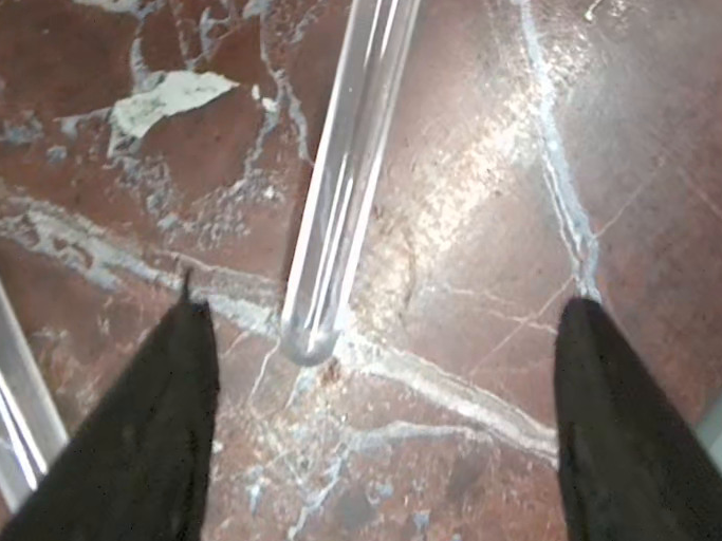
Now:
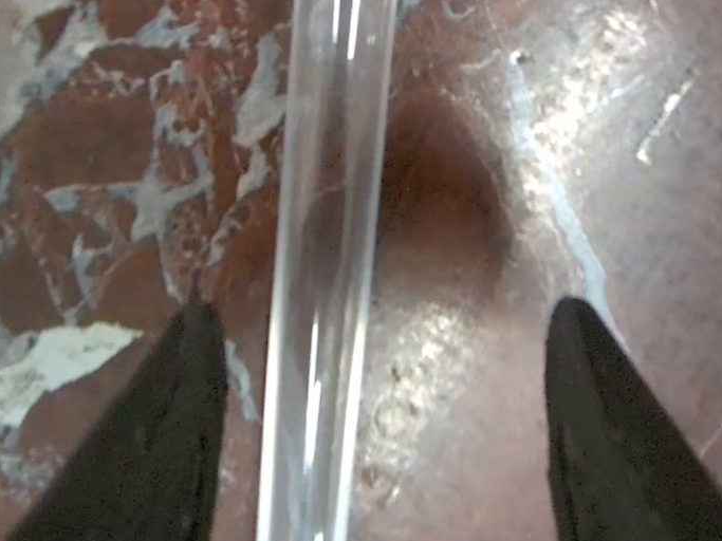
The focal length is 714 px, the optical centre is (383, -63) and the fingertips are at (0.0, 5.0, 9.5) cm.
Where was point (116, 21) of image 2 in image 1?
out of view
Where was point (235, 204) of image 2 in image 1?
[316, 4]
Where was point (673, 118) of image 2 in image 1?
out of view
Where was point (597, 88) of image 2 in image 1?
out of view
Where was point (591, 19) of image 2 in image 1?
out of view
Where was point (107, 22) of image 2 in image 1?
out of view
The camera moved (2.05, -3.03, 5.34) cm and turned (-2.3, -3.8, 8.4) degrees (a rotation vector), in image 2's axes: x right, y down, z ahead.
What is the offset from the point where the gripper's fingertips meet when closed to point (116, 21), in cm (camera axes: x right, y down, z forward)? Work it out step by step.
Match in image 1: out of view, so can't triangulate
Estimated depth ≈ 10.9 cm
Right of the camera = (x - centre x) · depth / focal length = (116 - 383) · 10.9 / 714 = -4.1 cm
Down from the camera = (y - centre y) · depth / focal length = (21 - (-63)) · 10.9 / 714 = 1.3 cm
Offset = (right, down, depth) - fingertips = (-4.1, 1.3, 10.9) - (0.0, 5.0, 9.5) = (-4.1, -3.7, 1.4) cm
Between the fingers? no
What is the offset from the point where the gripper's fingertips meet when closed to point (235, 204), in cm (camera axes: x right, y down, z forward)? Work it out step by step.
Match in image 1: (316, 4)
Lens distortion: small
Without the rotation = (316, 4) rotated by (2.3, 3.8, -8.4) degrees = (372, -19)
Shift in y = -19 - 204 = -223 px
Pixels from centre = -19 - (-63) = 44 px
Depth = (focal length · move down - pixels from centre · move ahead) / shift = (714 · (-3.03) - 44 · 5.34) / (-223) = (-2163.42 - 234.96) / (-223) = -2398.38 / (-223) = 10.8 cm
Right of the camera ≈ -2.2 cm
Down from the camera ≈ 3.8 cm
Offset = (right, down, depth) - fingertips = (-2.2, 3.8, 10.8) - (0.0, 5.0, 9.5) = (-2.2, -1.2, 1.3) cm
Between the fingers? no
